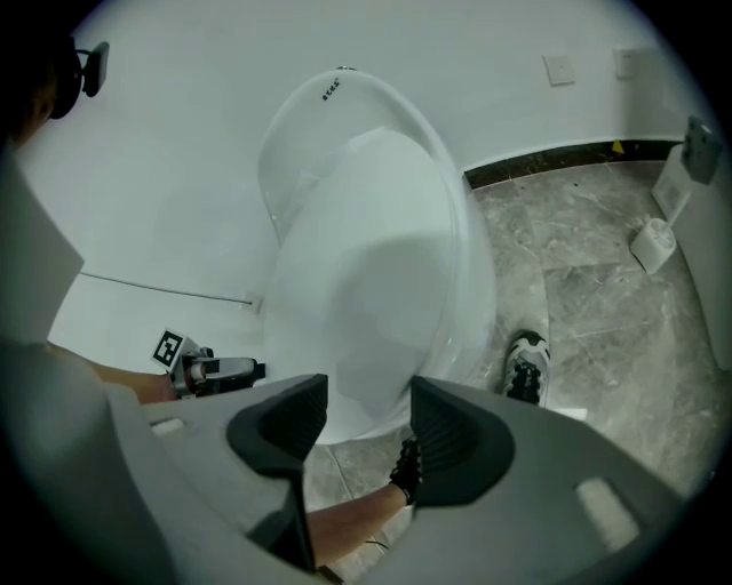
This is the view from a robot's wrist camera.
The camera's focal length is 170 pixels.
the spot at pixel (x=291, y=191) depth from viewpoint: 380 mm.
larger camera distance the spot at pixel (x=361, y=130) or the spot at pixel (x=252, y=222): The spot at pixel (x=252, y=222).
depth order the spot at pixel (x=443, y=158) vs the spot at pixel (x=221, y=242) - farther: The spot at pixel (x=221, y=242).
